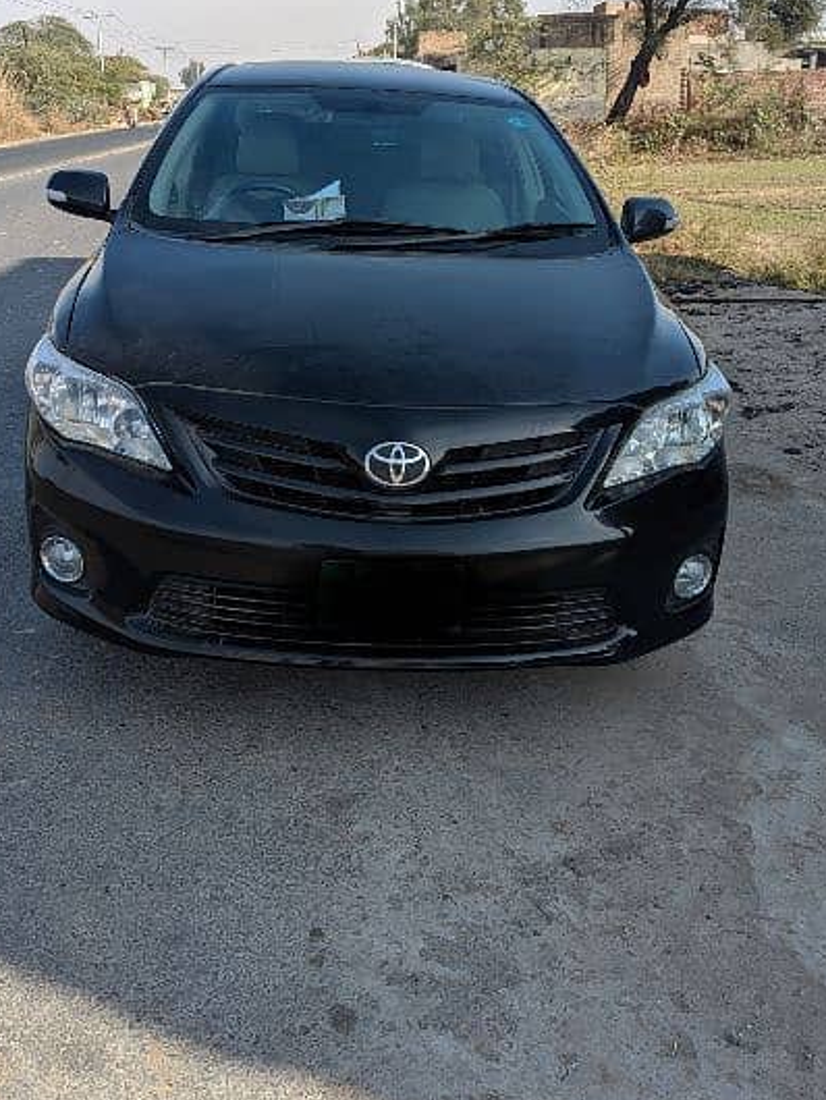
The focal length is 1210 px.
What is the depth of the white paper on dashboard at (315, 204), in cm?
373.8
